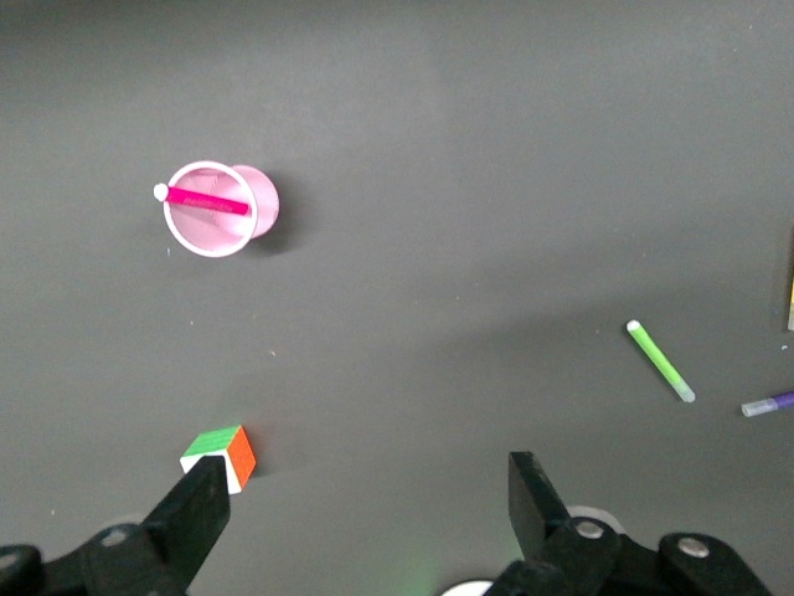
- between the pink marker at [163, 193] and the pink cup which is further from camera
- The pink cup
